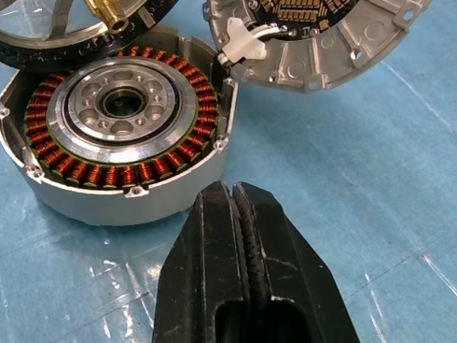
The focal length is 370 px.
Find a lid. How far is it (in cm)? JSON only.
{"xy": [306, 13], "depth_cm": 13.3}
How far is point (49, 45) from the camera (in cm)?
14.2
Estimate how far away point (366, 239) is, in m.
0.153
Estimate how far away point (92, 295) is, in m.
0.139
